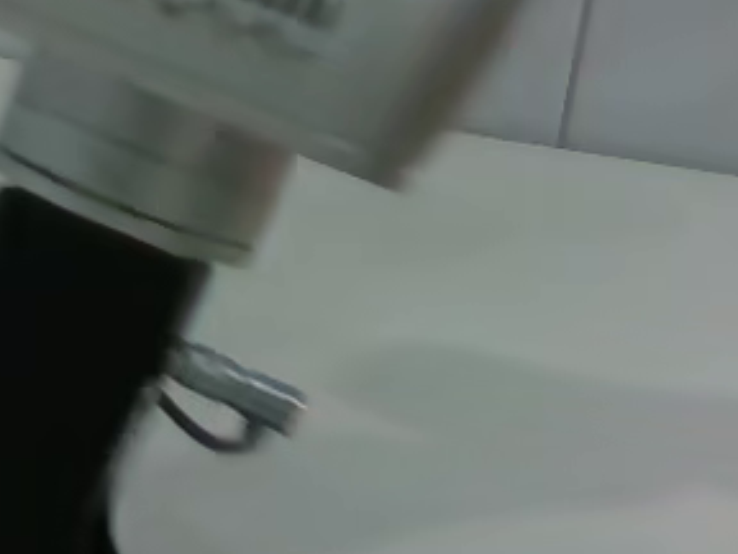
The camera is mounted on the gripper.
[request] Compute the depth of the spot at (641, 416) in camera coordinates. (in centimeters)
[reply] I'd say 60.7 centimeters.
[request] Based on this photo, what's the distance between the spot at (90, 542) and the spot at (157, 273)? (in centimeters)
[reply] Estimated: 5.5 centimeters.
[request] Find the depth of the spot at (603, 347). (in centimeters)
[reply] Maybe 66.4 centimeters.
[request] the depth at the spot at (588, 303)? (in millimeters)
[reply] Depth: 704 millimeters.
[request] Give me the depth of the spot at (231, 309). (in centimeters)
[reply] 64.4 centimeters, roughly.
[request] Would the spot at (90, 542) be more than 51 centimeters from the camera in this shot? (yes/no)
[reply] no
